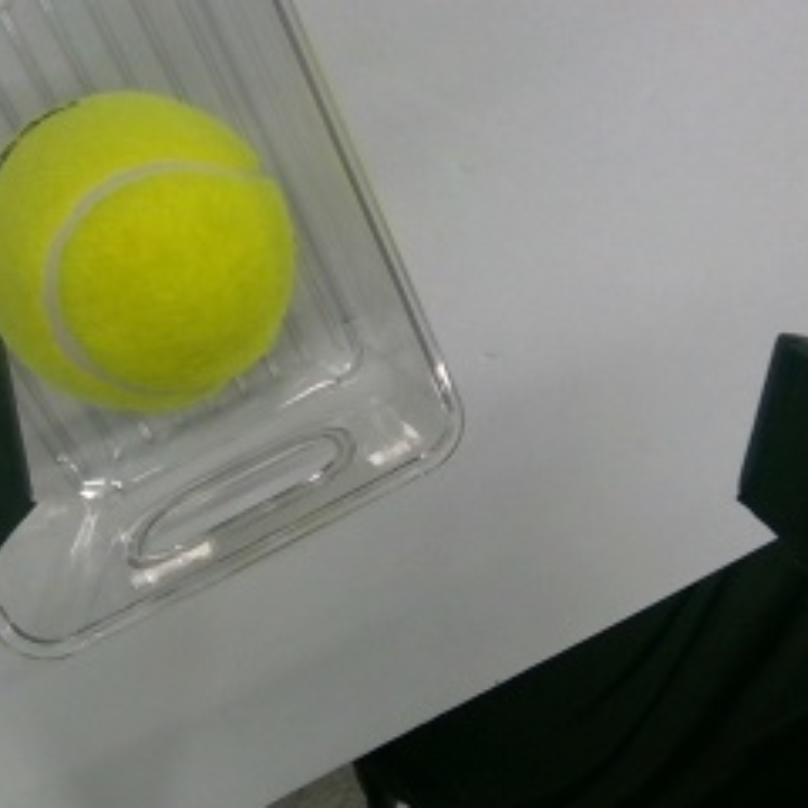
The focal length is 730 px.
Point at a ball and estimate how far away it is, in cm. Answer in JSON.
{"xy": [136, 250], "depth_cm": 12.7}
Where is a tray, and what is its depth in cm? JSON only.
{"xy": [382, 395], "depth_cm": 21.9}
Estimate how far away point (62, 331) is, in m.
0.131
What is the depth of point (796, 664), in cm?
32.9
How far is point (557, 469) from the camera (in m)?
0.238
